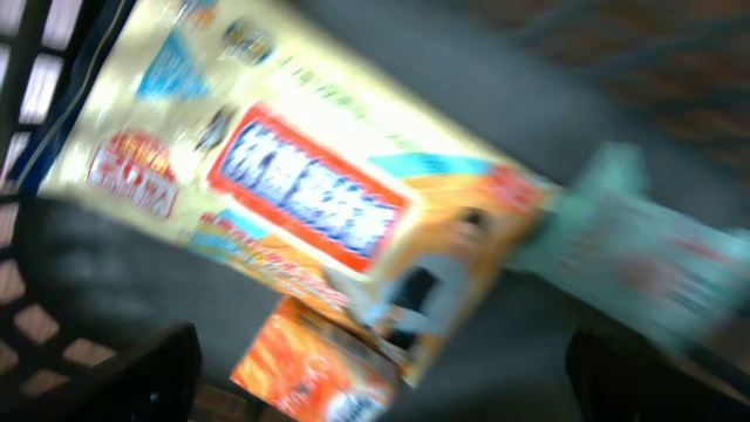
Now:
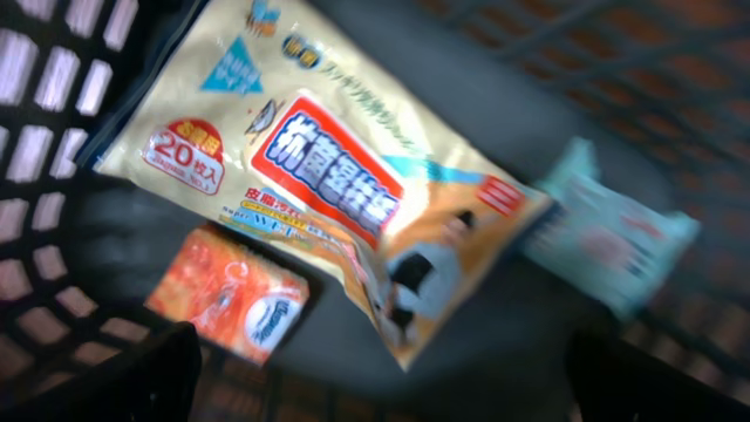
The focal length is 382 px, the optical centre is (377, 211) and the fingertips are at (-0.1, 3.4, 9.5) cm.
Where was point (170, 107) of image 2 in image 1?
[110, 120]
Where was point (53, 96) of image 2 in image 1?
out of view
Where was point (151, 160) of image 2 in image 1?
[95, 182]
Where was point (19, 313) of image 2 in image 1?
out of view
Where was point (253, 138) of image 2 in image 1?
[205, 154]
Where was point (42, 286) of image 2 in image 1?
out of view
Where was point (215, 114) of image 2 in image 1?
[160, 126]
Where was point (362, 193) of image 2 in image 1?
[347, 206]
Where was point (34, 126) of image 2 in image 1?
out of view
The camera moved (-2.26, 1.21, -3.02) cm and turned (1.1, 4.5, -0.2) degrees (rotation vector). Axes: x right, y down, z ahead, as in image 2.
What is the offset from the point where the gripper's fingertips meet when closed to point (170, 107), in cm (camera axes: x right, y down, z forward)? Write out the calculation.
Same point in image 1: (110, 120)
Lens distortion: small
Without the rotation = (110, 120) rotated by (-1.1, -4.5, 0.2) degrees = (64, 121)
Parallax in x = 64 - 170 = -106 px
Pixels from centre = 64 - 377 = -313 px
Depth = (focal length * move right - pixels from centre * move ahead) / parallax = (382 * (-2.26) - (-313) * (-3.02)) / (-106) = (-863.32 - 945.26) / (-106) = -1808.58 / (-106) = 17.1 cm
Right of the camera = (x - centre x) * depth / focal length = (170 - 377) * 17.1 / 382 = -9.3 cm
Down from the camera = (y - centre y) * depth / focal length = (107 - 211) * 17.1 / 382 = -4.7 cm
Offset = (right, down, depth) - fingertips = (-9.3, -4.7, 17.1) - (-0.1, 3.4, 9.5) = (-9.2, -8.1, 7.6) cm
Between the fingers? no
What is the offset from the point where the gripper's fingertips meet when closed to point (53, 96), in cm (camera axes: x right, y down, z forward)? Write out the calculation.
Same point in image 1: out of view, so can't triangulate
Depth by eye ≈ 16.0 cm
Right of the camera ≈ -13.8 cm
Down from the camera ≈ -4.9 cm
Offset = (right, down, depth) - fingertips = (-13.8, -4.9, 16.0) - (-0.1, 3.4, 9.5) = (-13.7, -8.3, 6.5) cm
Between the fingers? no
